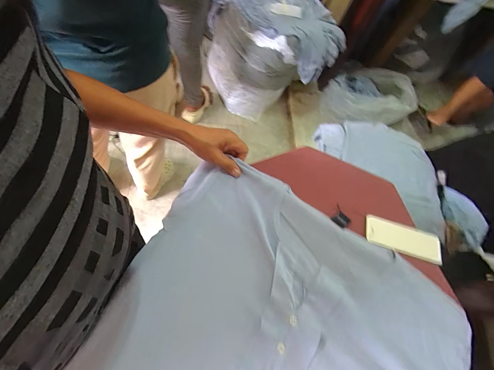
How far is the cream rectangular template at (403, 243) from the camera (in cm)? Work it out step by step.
Edge pixels: (365, 227), (441, 251)
Physical size ≈ 13.8 cm
Apparent size = √((441 − 365)² + (251 − 227)²) = 80 px
Focal length ≈ 250 px
Distance from the camera = focal length × physical size / apparent size = 250 × 13.8 / 80 = 43.1 cm
